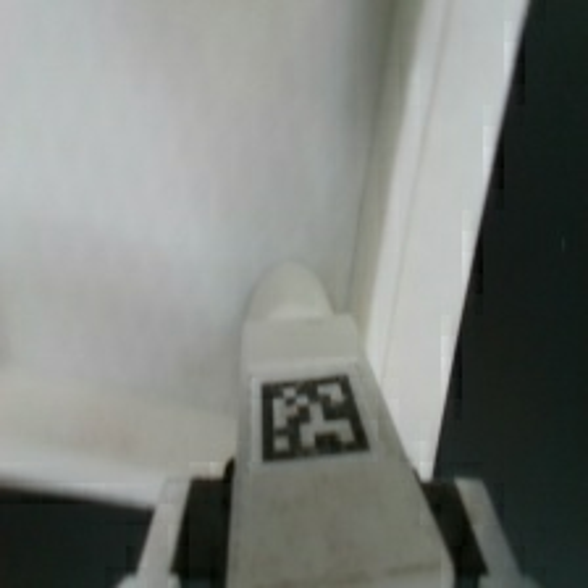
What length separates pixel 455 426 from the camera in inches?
6.56

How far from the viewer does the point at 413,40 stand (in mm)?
114

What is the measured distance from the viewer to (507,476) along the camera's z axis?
0.569 feet

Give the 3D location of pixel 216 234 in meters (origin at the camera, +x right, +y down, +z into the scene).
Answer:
(-0.028, -0.011, 0.142)

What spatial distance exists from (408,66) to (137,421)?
0.106 m

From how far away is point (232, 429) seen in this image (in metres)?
0.149

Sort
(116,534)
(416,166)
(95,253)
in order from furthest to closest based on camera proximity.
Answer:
(116,534), (95,253), (416,166)

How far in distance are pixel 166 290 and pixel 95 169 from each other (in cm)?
3.1

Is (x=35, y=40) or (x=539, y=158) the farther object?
(x=539, y=158)

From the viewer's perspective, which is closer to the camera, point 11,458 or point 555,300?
point 11,458

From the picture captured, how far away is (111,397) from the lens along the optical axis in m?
0.144

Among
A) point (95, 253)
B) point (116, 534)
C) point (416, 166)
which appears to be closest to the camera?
point (416, 166)

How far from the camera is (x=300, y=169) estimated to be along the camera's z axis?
141 millimetres

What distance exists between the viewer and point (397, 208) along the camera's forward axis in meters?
0.120

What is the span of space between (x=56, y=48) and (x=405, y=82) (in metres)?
0.105

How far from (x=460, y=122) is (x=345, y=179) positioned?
4.0 cm

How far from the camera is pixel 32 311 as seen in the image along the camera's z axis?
0.458 ft

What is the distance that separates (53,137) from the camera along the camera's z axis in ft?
0.430

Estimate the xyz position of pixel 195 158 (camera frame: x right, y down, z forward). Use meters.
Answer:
(-0.034, -0.024, 0.137)

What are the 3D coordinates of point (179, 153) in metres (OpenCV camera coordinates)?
(-0.039, -0.025, 0.136)

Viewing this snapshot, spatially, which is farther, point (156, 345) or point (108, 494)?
point (156, 345)

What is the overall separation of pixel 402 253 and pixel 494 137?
31 mm

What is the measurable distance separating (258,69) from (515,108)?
90mm
